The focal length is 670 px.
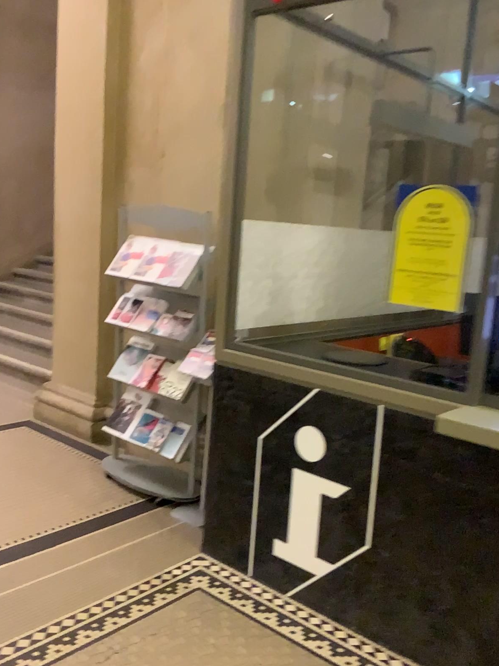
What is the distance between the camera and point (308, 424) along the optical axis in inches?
106

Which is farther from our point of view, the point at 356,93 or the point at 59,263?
the point at 59,263

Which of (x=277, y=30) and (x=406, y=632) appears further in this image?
(x=277, y=30)

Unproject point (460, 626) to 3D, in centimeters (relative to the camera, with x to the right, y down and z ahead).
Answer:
(73, 102, 232)

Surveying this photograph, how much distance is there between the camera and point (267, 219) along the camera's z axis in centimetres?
383

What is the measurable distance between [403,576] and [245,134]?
1888 millimetres

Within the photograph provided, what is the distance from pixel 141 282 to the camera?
3.71 meters

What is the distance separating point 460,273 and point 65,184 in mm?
3184

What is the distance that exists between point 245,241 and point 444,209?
1.01 metres

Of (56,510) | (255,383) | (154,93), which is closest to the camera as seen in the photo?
(255,383)

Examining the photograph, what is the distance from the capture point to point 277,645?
2462 millimetres

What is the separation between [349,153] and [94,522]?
95.5 inches

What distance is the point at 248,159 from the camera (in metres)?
3.73

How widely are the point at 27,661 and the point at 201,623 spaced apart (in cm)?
64

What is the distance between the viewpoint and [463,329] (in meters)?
2.27

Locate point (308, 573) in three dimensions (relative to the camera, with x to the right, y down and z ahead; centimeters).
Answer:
(24, 98, 275)

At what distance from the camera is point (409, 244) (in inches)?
92.7

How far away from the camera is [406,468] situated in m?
2.42

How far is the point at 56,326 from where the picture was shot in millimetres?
4791

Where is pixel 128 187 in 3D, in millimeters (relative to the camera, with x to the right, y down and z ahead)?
(-795, -956, 4436)

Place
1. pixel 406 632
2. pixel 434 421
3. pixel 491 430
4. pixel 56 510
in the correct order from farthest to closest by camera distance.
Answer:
pixel 56 510
pixel 406 632
pixel 434 421
pixel 491 430

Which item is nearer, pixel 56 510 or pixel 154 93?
pixel 56 510

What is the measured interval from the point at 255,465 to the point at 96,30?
123 inches
